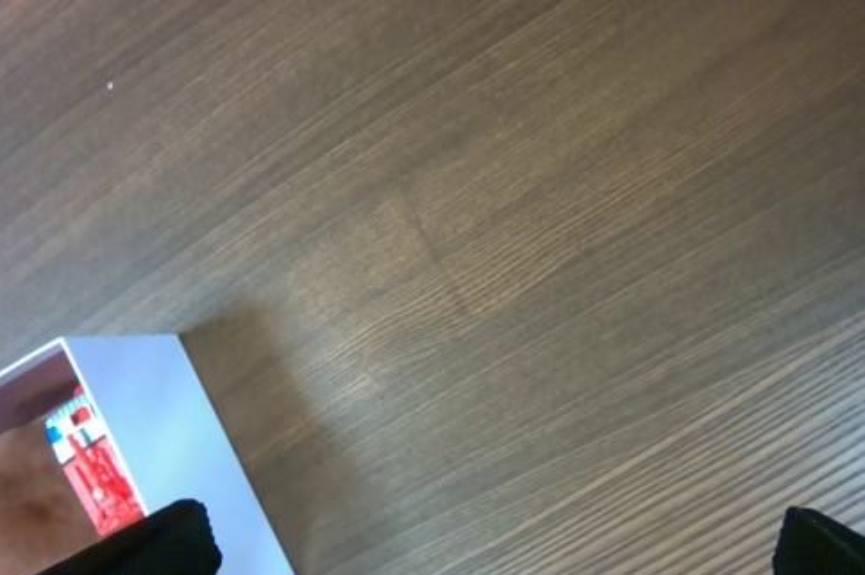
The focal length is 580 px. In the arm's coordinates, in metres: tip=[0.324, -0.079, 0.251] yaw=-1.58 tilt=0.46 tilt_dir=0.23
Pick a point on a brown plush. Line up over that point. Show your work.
Brown plush: pixel (11, 525)
Spot straight below the gripper: (544, 385)
Error right in the picture ≈ -0.293 m
Error up in the picture ≈ -0.079 m
Picture right, in the arm's axes = (cos(yaw), sin(yaw)) = (cos(-1.58), sin(-1.58)) = (-0.009, -1.000)
Picture up, in the arm's axes = (-sin(yaw), cos(yaw)) = (1.000, -0.009)
Move = error right * picture right + error up * picture up = -0.293 * (-0.009, -1.000) + (-0.079) * (1.000, -0.009) = (-0.076, 0.294) m
Goal = tip + move = (0.324, -0.079) + (-0.076, 0.294) = (0.248, 0.215) m
Distance to move = sqrt((-0.076)^2 + 0.294^2) = 0.304 m
Lined up to begin with (within 0.02 m)? 0.304 >= 0.02, so no
